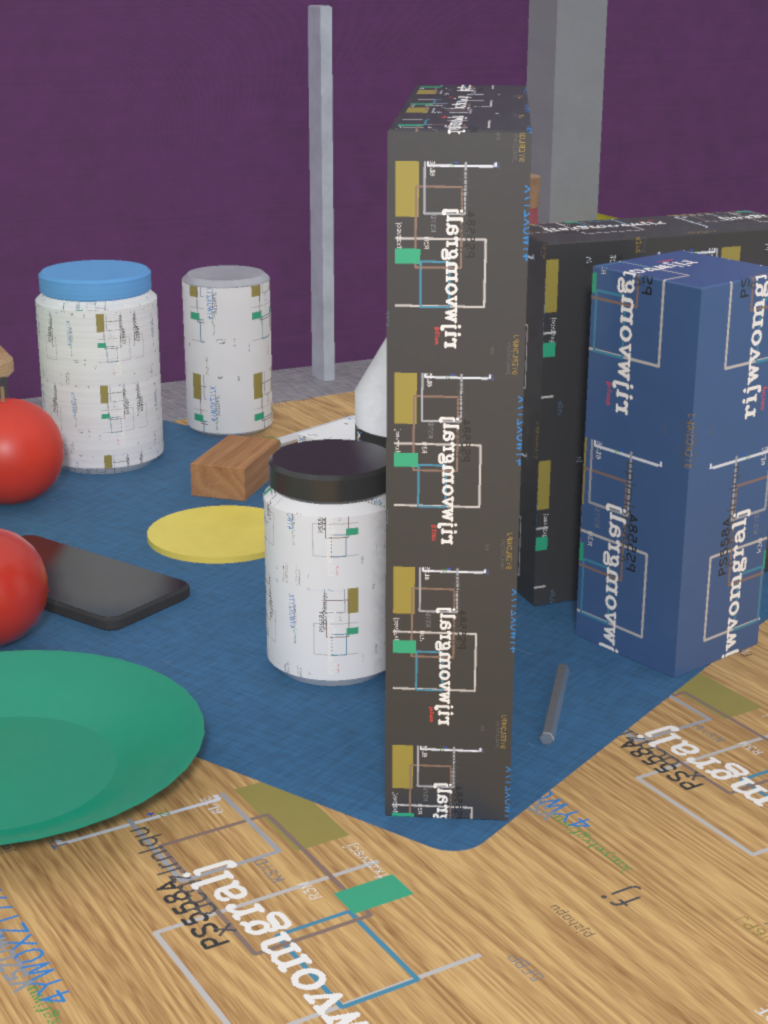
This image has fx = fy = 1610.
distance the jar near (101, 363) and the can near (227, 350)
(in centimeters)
12.0 cm.
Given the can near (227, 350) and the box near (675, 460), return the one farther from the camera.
The can.
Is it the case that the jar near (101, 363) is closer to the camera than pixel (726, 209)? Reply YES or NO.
YES.
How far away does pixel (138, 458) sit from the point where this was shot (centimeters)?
115.2 cm.
